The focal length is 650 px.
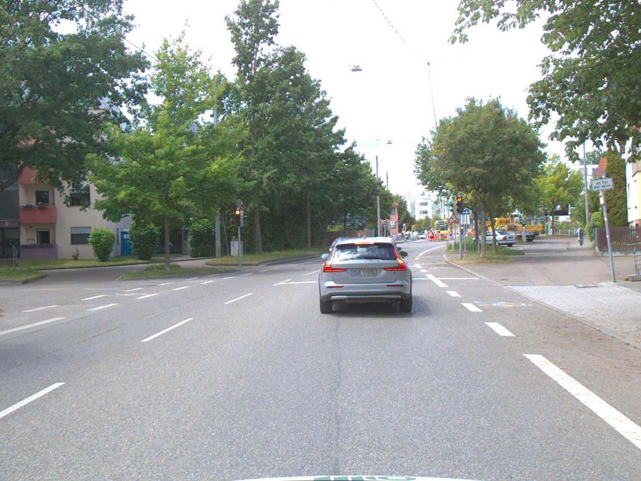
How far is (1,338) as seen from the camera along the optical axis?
38.5 ft

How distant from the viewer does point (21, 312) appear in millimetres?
16749

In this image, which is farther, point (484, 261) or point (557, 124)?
point (484, 261)

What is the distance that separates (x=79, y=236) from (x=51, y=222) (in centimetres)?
218

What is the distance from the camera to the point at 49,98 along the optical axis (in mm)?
34476

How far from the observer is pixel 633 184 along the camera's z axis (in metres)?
41.6

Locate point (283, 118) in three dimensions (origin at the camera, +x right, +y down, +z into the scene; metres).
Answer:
(-2.42, -7.52, 41.67)

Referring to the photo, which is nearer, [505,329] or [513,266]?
[505,329]

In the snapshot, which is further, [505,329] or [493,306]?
[493,306]

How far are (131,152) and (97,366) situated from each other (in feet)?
78.3

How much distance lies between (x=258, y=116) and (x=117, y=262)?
556 inches

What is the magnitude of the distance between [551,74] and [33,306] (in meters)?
14.6

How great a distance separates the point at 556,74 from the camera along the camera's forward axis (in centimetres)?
1081

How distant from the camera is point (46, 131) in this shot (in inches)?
1173

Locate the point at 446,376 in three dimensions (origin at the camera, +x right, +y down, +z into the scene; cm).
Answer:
(139, 144, 713)

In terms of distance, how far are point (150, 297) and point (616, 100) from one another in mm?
14884

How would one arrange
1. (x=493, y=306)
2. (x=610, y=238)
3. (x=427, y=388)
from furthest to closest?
1. (x=610, y=238)
2. (x=493, y=306)
3. (x=427, y=388)

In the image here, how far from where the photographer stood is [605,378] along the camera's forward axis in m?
7.22

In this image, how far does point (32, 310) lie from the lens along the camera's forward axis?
17.3m

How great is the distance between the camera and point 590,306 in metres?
13.9

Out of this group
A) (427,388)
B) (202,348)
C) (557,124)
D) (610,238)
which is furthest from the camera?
(610,238)

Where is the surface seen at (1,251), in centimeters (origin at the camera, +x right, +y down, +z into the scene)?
(-2307, 78, 4724)

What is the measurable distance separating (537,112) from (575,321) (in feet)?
12.2
